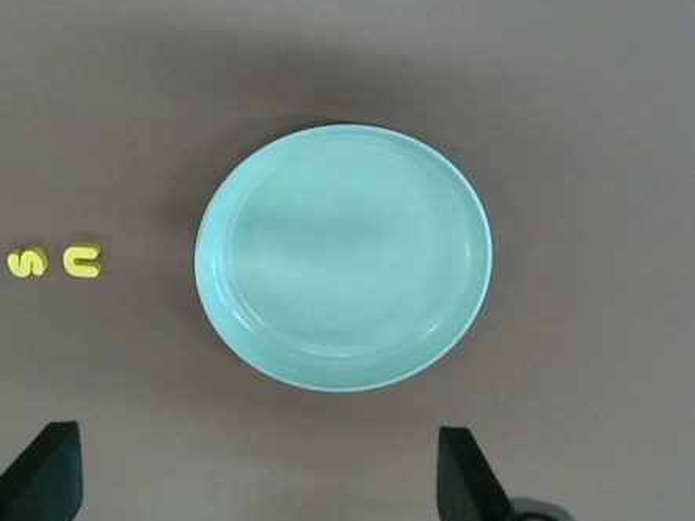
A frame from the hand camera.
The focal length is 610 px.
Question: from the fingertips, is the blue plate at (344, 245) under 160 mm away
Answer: no

